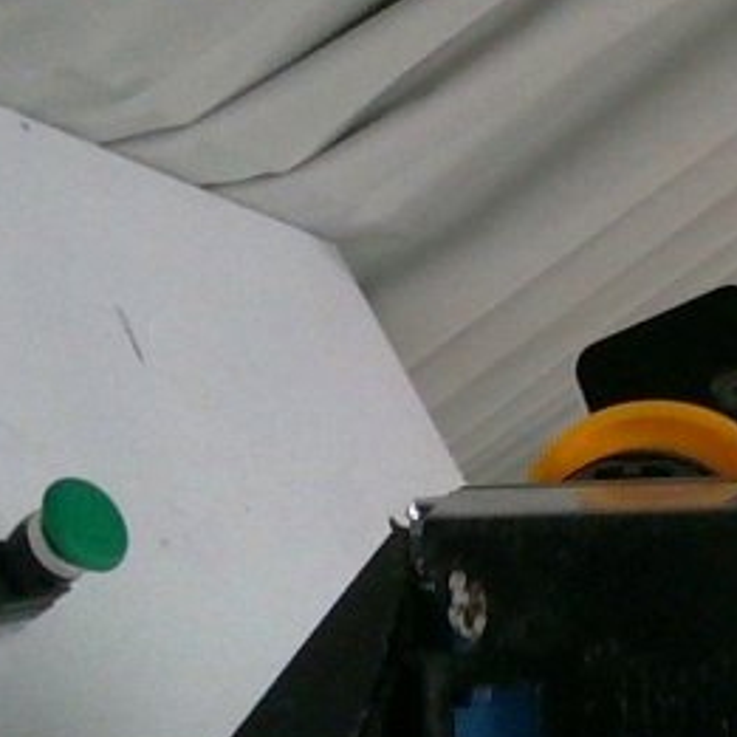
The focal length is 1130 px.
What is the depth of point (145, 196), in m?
0.78
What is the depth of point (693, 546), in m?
0.08
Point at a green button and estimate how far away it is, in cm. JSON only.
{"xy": [80, 518], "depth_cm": 40.9}
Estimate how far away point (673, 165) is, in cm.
98.7
